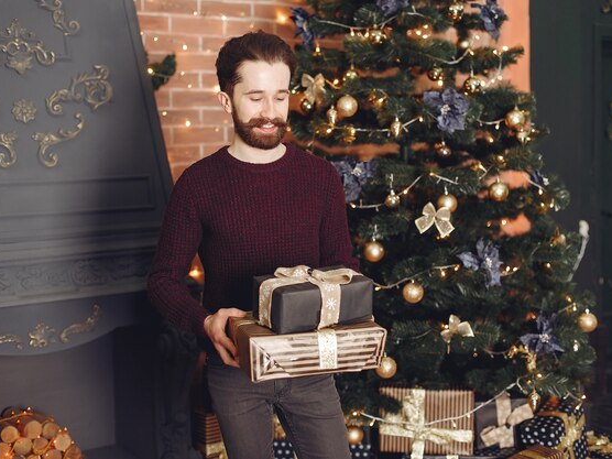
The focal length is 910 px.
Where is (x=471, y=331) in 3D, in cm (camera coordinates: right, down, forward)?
(61, 38, 333)

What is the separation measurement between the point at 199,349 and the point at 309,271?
129 cm

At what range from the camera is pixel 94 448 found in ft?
12.4

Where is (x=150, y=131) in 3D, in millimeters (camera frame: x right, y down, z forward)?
(-553, -348, 3241)

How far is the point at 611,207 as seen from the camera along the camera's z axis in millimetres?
5804

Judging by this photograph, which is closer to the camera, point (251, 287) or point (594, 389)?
point (251, 287)

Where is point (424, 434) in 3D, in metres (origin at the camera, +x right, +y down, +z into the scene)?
(0.45, 0.77, 3.42)

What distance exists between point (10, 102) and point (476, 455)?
6.96 ft

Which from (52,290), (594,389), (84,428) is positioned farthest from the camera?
(594,389)

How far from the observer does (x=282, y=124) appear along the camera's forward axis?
2.31 metres

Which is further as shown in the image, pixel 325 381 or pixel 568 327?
pixel 568 327

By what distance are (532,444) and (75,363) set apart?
1851 mm

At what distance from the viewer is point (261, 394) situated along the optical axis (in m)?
2.26

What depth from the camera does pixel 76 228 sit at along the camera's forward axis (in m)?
3.06

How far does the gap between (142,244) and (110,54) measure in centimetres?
67

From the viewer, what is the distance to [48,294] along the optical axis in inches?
118

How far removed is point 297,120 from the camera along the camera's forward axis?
3604 mm

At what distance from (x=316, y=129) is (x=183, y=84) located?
2.25 feet

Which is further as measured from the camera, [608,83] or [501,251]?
[608,83]

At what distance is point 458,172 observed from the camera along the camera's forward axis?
337 cm

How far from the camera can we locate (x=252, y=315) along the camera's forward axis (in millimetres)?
2166

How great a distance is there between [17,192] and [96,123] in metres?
0.37

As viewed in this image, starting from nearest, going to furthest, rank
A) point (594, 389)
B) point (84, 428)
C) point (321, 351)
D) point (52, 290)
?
point (321, 351) → point (52, 290) → point (84, 428) → point (594, 389)
